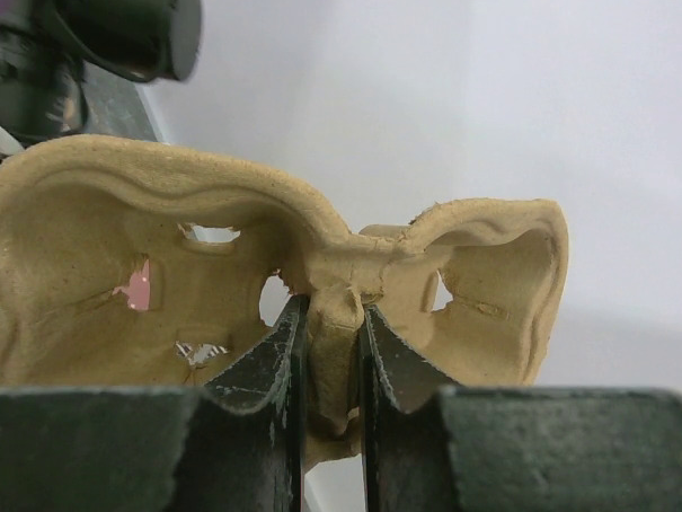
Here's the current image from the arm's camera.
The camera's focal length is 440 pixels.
What's the camera's distance to the surface at (187, 133)? Roughly is fine.
86 centimetres
How far does the surface at (337, 263) sit from the surface at (187, 133)? Roughly is fine.
83 centimetres
Find the distance between the surface at (565, 69) and the camera. Roughly is fine.
54 centimetres
Camera-wise, the surface at (517, 259) or the surface at (141, 183), which is closer?
the surface at (141, 183)
Work out how far the surface at (337, 263) is from the camera's viewpoint. Roughly is fine.
12 centimetres
Is the surface at (641, 12) in excess of 120 centimetres from the lens? (yes/no)
no
